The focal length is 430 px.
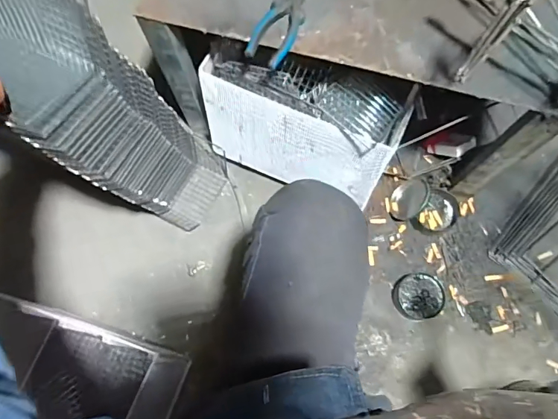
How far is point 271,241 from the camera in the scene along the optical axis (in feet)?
1.460

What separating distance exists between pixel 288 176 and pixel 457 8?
1.336 ft

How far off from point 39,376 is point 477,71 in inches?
36.86

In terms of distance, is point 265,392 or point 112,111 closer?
point 265,392

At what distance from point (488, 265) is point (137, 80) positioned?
776 millimetres

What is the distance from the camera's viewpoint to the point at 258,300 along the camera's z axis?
0.452m

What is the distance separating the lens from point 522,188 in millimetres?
978

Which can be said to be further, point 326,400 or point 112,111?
point 112,111

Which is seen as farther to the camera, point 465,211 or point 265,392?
point 465,211

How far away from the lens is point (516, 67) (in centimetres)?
60.8

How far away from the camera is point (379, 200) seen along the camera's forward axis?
0.952 metres

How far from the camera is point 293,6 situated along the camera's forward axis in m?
0.627

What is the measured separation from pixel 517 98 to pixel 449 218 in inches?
15.04

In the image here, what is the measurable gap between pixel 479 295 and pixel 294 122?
53.3 centimetres

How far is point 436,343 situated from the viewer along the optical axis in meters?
0.853

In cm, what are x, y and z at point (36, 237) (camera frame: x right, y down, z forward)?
(-52.6, 6.2, 93.0)

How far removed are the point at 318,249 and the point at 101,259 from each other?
2.164ft

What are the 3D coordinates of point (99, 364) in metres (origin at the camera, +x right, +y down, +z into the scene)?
(-0.355, 0.307, 0.835)

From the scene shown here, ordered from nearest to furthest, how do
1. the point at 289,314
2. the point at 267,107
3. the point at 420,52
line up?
the point at 289,314 → the point at 420,52 → the point at 267,107

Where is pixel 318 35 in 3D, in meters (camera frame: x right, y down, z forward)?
(0.058, -0.252, 0.635)

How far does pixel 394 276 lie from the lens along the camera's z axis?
906 millimetres

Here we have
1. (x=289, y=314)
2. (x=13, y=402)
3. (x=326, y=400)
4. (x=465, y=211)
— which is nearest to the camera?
(x=13, y=402)

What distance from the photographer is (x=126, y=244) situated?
940mm
